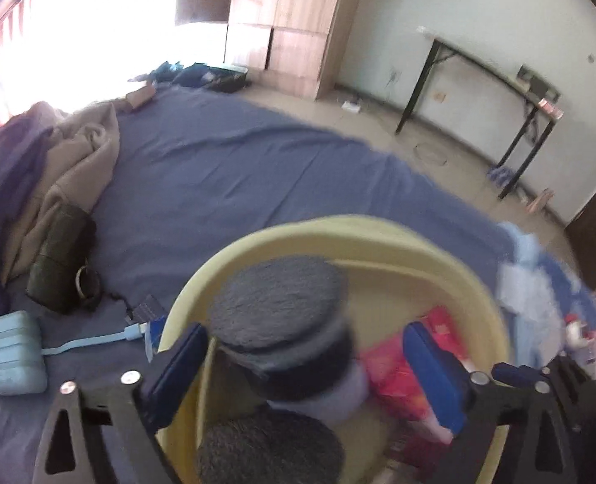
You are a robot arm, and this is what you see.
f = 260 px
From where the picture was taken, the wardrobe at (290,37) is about 116 cm away.
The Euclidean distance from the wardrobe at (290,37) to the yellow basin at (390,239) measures 157 cm.
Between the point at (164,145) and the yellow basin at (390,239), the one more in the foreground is the yellow basin at (390,239).
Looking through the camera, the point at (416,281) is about 18 cm away.
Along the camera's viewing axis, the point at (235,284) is 11 cm out.
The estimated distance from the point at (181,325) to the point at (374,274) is 13 cm.
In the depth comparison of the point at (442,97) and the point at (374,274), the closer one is the point at (374,274).
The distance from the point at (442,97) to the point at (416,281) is 187 cm.
